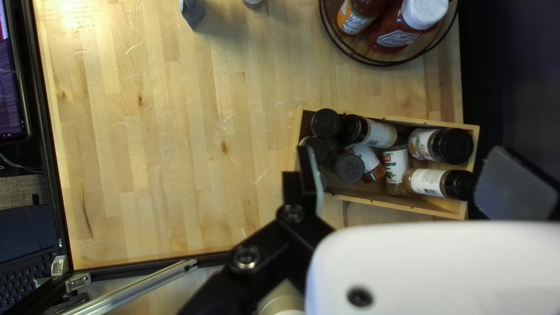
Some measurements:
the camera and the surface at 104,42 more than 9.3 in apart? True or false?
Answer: True
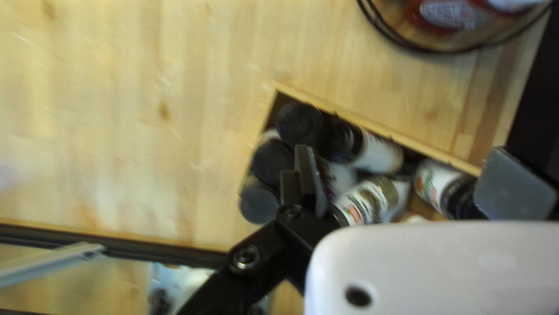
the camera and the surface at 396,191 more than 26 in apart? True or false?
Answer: False
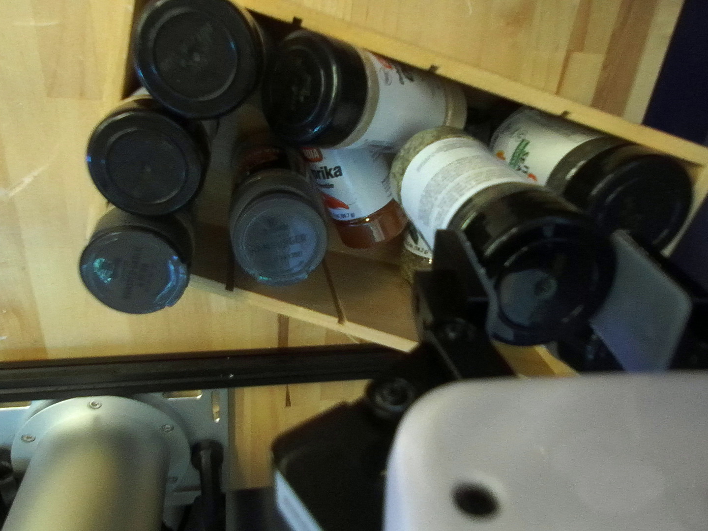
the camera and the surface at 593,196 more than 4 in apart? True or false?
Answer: True
